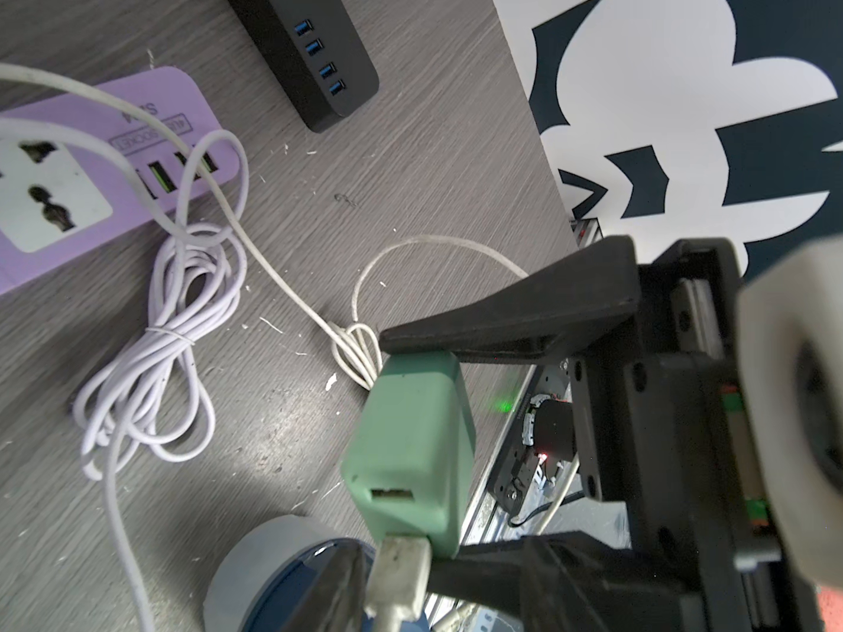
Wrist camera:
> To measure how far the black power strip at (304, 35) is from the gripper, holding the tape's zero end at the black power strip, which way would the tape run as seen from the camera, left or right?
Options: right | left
right
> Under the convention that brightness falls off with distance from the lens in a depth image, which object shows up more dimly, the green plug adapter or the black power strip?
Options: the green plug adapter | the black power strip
the black power strip
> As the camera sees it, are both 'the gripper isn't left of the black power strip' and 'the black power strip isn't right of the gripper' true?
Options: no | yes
yes
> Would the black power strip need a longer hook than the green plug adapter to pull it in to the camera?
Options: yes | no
yes
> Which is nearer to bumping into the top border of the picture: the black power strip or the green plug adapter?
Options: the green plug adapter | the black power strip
the black power strip
